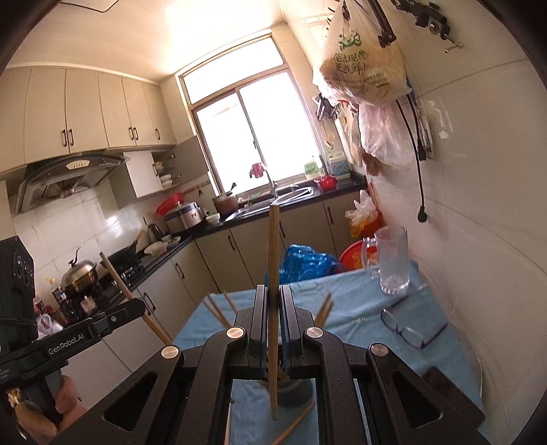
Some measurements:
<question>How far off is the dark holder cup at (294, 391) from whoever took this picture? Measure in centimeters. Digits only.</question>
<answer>25.2</answer>
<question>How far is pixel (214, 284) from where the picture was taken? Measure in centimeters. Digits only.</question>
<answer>183.7</answer>
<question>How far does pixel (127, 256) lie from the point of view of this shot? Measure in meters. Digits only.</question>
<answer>1.184</answer>
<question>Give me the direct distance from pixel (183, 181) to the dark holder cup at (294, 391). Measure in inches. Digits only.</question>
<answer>88.5</answer>
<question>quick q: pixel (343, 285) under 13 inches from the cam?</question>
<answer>no</answer>
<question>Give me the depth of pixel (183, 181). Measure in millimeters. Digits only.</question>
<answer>2100</answer>
